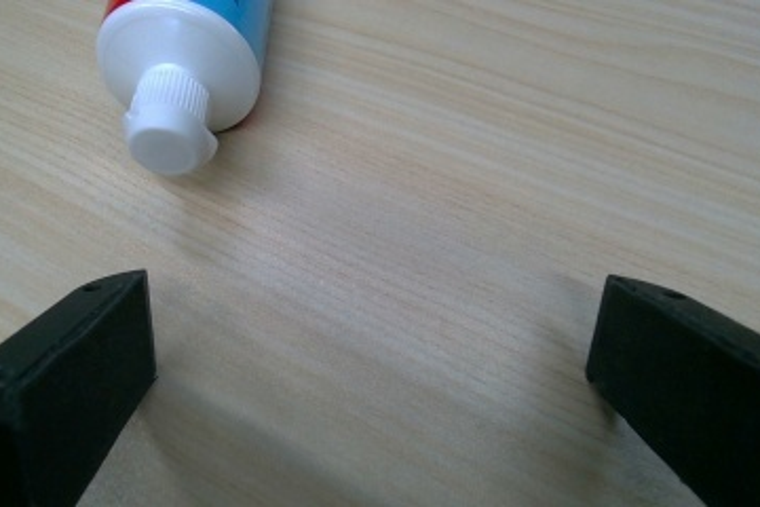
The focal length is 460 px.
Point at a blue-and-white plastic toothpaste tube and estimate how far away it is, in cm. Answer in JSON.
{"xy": [180, 47], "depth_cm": 10.2}
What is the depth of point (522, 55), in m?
0.14
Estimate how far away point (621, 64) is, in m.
0.14
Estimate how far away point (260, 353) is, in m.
0.10
